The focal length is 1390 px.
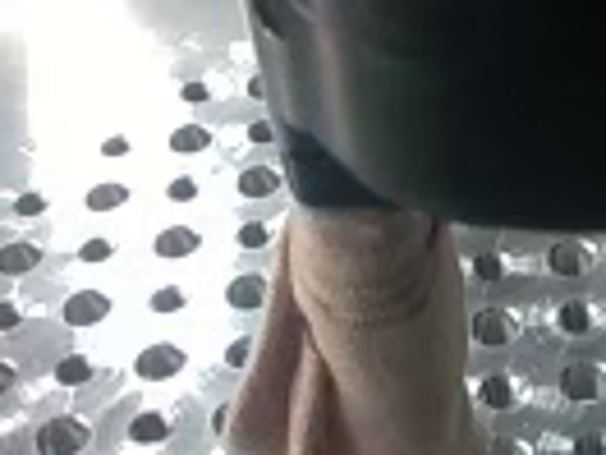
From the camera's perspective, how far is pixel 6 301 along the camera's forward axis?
0.861ft

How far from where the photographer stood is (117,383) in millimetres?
243

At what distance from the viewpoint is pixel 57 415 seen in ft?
0.79

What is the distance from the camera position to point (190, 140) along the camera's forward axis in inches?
11.24

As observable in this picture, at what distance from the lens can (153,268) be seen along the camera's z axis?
0.856 ft

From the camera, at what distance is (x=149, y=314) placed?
9.96 inches

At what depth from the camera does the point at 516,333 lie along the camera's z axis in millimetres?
232

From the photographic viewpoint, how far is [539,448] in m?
0.21

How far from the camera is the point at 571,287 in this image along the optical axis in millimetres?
237
